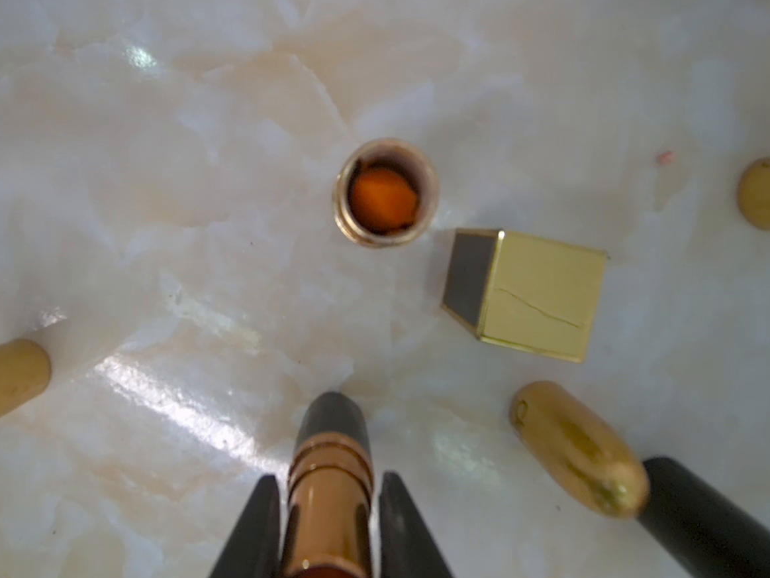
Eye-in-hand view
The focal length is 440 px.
Depth of the task lipstick seen at (327, 545) from the viewer? A rough figure will do.
=> 3 in.
